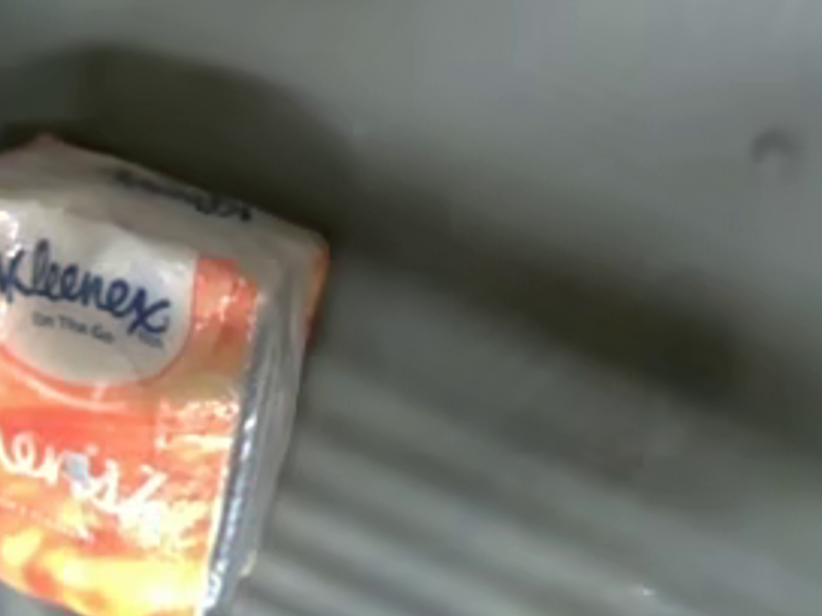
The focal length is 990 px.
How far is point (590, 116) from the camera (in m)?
0.141
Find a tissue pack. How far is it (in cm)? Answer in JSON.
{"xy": [116, 391], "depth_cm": 14.3}
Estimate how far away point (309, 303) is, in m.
0.157
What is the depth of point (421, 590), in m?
0.179
